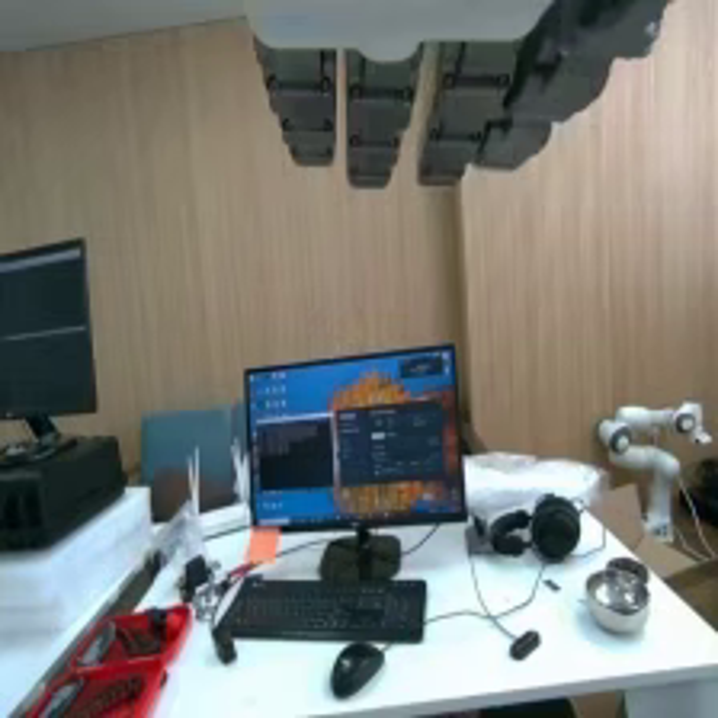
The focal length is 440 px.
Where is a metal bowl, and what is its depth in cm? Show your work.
Pixel: (620, 601)
Edge pixels: (588, 601), (649, 601)
Size in pixels = 649 − 588 = 61 px
Real size ≈ 10.7 cm
Distance = focal length × real size ÷ size in pixels = 440 × 10.7 ÷ 61 = 77.2 cm
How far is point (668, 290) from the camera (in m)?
2.562
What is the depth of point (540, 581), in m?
0.959
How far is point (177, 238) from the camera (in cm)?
273.5
